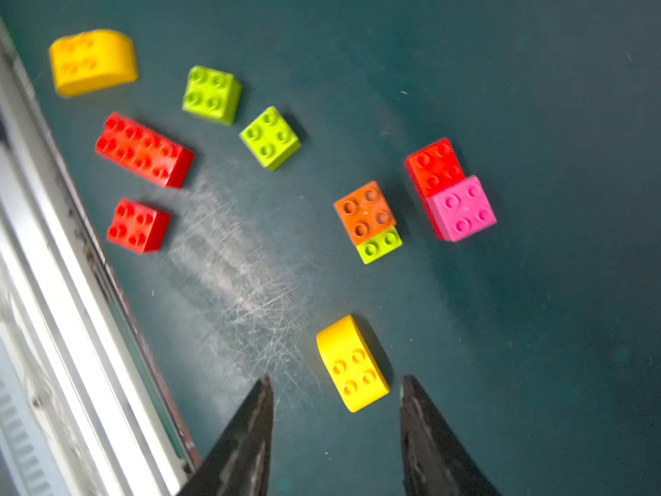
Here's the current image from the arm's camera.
On the horizontal interval spanning the centers of the lime green brick located at x=211, y=98 and the yellow brick located at x=346, y=357, which end, left or right, is the lime green brick located at x=211, y=98 at?
=> left
Moving from the pink square to the lime green brick located at x=211, y=98, does the horizontal pixel coordinate increase?
=> no
Going from the top of the image toward the bottom, which do you get to later: the pink square or the lime green brick located at x=211, y=98?
=> the pink square
For an arm entering from the left edge of the camera's view, which of the pink square or the yellow brick located at x=346, y=357 is first in line?
=> the yellow brick
In a top-to-bottom list of what's in the photo, would the yellow brick located at x=346, y=357 be placed ahead of the pink square?
=> no
Cutting away the image from the bottom up, is the yellow brick located at x=346, y=357 gone before the orange-brown studded square brick located at x=364, y=212?
=> yes
